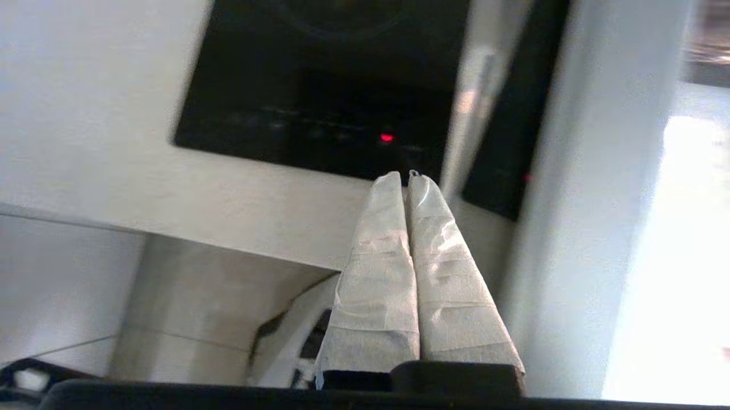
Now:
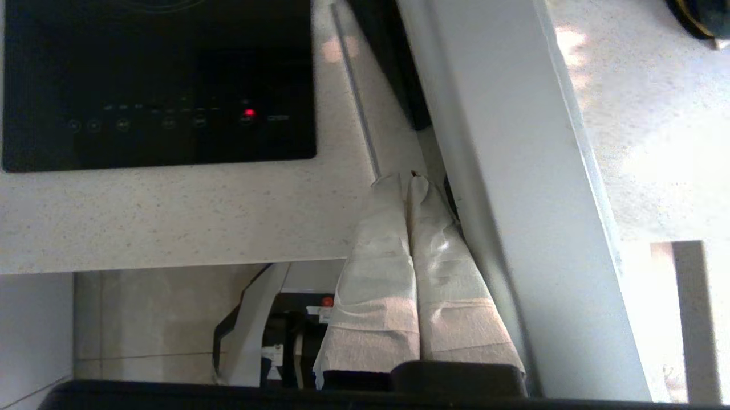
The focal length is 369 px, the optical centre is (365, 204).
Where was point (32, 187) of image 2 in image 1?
[189, 161]
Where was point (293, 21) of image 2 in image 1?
[442, 69]
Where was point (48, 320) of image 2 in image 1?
[114, 279]
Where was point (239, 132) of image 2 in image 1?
[373, 154]
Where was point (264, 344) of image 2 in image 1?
[301, 356]
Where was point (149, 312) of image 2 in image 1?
[197, 296]
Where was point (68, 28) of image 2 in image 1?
[253, 40]
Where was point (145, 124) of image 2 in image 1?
[295, 129]
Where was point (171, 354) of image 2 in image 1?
[206, 341]
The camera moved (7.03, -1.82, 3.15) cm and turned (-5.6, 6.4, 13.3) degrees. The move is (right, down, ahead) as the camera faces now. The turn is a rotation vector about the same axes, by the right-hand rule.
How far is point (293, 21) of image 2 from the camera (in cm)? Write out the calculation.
In image 1: (442, 69)
Lens distortion: small
With the camera's turn undone = (442, 69) rotated by (5.6, -6.4, -13.3) degrees = (364, 19)
Parallax in x = 364 − 293 = 71 px
Pixels from centre = 364 − 365 = -1 px
Depth = (focal length × move right − pixels from centre × move ahead) / parallax = (369 × 7.03 − (-1) × 3.15) / 71 = (2594.07 − (-3.15)) / 71 = 2597.22 / 71 = 36.6 cm
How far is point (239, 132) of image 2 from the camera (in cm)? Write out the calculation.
In image 1: (373, 154)
Lens distortion: small
With the camera's turn undone = (373, 154) rotated by (5.6, -6.4, -13.3) degrees = (316, 121)
Parallax in x = 316 − 239 = 77 px
Pixels from centre = 316 − 365 = -49 px
Depth = (focal length × move right − pixels from centre × move ahead) / parallax = (369 × 7.03 − (-49) × 3.15) / 77 = (2594.07 − (-154.35)) / 77 = 2748.42 / 77 = 35.7 cm
